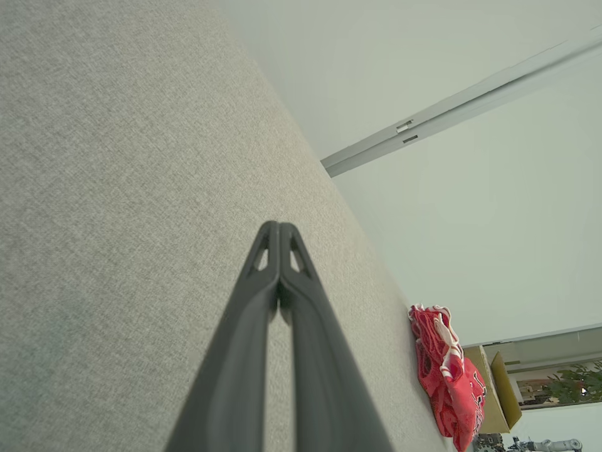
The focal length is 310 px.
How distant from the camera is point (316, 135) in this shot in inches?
28.73

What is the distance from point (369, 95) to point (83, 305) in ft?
2.19

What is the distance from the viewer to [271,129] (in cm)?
32.1

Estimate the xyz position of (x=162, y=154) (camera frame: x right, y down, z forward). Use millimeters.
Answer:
(-83, -43, 175)

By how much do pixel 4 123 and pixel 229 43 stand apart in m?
0.25

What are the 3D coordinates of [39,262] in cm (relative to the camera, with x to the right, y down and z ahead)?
(-10.3, 1.5, 11.0)

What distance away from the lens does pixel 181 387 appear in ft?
0.49

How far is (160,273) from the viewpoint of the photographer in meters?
0.15

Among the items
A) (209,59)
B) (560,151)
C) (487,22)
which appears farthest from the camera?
(560,151)

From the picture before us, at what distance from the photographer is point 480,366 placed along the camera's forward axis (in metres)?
1.08

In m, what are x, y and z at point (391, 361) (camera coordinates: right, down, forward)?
(0.110, 0.166, 0.392)

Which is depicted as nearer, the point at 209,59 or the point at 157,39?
the point at 157,39

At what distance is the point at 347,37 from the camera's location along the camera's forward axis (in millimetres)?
595

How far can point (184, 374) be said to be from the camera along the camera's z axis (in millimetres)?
152

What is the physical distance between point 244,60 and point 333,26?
0.35 meters

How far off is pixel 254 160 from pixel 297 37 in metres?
0.46

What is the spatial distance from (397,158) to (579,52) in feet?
1.22

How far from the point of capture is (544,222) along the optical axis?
81.1cm

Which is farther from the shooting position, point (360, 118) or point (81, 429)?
point (360, 118)

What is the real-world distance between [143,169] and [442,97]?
66.4 cm

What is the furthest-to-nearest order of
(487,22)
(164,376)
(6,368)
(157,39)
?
(487,22) → (157,39) → (164,376) → (6,368)

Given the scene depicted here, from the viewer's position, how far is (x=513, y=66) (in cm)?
60.8

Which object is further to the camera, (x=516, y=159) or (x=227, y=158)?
(x=516, y=159)
